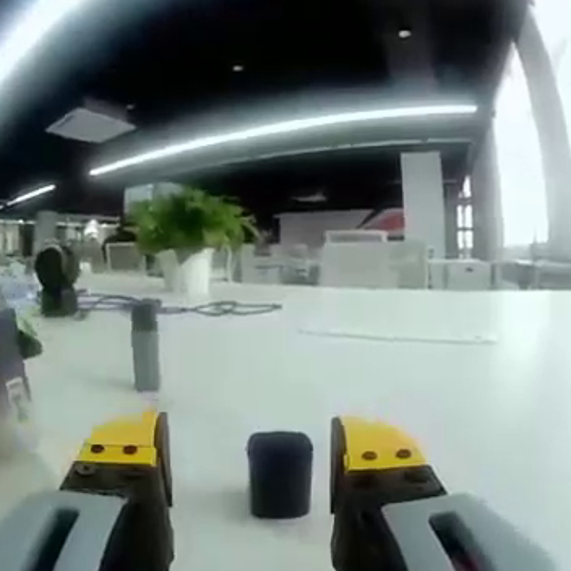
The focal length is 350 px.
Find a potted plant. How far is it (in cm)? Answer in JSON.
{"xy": [179, 227], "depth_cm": 92.8}
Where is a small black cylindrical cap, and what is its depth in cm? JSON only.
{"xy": [276, 455], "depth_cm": 13.2}
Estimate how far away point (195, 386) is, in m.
0.30
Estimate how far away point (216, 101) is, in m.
3.80
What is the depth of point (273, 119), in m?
4.13
